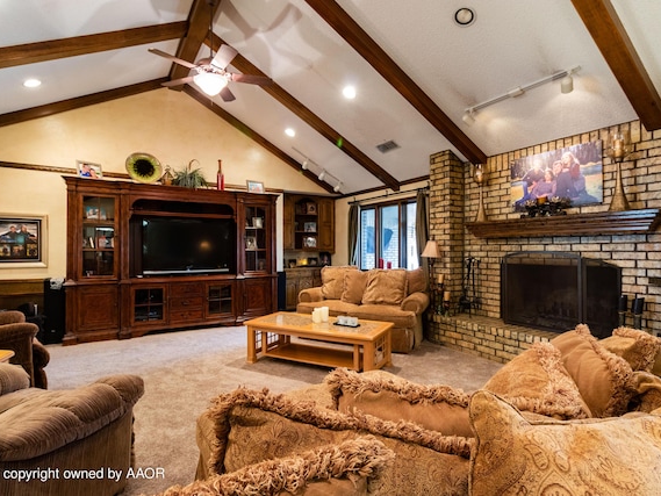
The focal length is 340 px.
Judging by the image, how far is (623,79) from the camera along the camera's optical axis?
267cm

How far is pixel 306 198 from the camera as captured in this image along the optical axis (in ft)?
23.1

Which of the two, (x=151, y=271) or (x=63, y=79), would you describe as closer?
(x=63, y=79)

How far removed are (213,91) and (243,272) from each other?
9.65 feet

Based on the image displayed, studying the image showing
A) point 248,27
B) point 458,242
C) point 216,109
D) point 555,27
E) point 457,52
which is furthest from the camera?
point 216,109

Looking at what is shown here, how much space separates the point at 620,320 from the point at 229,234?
5046 mm

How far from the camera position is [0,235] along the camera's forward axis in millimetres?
4375

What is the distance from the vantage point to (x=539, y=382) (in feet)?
3.26

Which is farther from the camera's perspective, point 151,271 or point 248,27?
point 151,271

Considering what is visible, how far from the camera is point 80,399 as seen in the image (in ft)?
4.56

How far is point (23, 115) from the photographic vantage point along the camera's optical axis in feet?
14.6

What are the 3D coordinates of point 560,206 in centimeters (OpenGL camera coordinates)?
(239, 43, -358)

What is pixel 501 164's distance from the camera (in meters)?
4.24

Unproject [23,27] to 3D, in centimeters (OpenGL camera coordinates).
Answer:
(-259, 186, -289)

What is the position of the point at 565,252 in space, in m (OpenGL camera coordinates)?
(2.46, -0.05, -3.61)

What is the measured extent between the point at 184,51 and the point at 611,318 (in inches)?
225

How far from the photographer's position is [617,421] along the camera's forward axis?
2.15ft

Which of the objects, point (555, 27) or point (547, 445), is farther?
point (555, 27)

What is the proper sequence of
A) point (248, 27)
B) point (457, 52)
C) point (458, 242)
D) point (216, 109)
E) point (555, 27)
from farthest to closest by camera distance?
point (216, 109) > point (458, 242) > point (248, 27) > point (457, 52) > point (555, 27)

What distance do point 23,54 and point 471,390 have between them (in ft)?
16.3

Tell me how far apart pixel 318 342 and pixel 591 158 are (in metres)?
3.50

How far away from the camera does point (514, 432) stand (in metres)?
0.58

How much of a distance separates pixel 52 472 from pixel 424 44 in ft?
12.6
